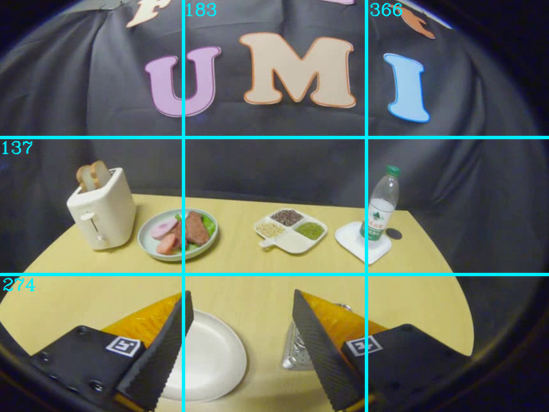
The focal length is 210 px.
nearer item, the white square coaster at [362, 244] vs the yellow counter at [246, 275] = The yellow counter
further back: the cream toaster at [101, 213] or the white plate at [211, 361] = The cream toaster
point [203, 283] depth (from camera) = 37 cm
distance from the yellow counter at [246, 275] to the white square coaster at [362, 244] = 30 cm
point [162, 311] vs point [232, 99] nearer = Point [162, 311]
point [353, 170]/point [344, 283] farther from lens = Point [353, 170]
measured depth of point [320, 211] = 65 cm
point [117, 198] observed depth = 43 cm
